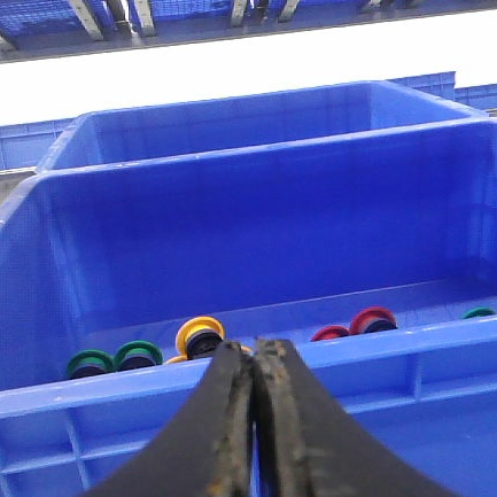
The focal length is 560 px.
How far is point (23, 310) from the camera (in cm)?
38.3
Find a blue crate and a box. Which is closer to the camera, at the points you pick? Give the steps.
Blue crate: at (164, 131), depth ≈ 80.3 cm
Box: at (429, 223), depth ≈ 54.4 cm
Compare the depths: 54.4 < 80.3
Closer to the camera: box
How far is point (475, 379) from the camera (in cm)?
22.8
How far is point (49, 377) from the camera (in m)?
0.415
